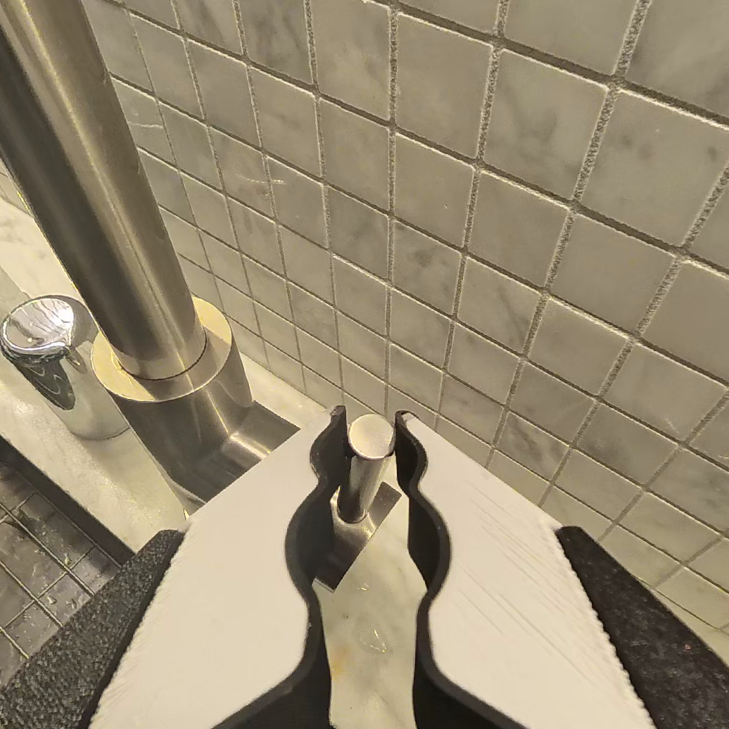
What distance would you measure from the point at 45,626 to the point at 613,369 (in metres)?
0.437

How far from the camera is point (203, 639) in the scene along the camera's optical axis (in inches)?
2.75

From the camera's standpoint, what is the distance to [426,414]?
252mm

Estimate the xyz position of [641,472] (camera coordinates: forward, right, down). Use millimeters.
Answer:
(185, 94, 39)

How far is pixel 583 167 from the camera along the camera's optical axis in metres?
0.142

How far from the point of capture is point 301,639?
69 mm

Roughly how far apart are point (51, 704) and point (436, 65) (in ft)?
0.501

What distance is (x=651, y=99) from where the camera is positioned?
0.125 m

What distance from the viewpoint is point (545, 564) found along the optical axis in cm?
8.3

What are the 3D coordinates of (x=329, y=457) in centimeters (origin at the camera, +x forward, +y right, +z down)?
(11.6, -0.7, 2.1)

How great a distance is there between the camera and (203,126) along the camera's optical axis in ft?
0.758

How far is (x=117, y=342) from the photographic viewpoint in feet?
0.559

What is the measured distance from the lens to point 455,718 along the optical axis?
6.2cm

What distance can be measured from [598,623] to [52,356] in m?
0.260

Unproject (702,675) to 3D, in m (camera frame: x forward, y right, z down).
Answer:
(0.064, 0.043, 0.040)
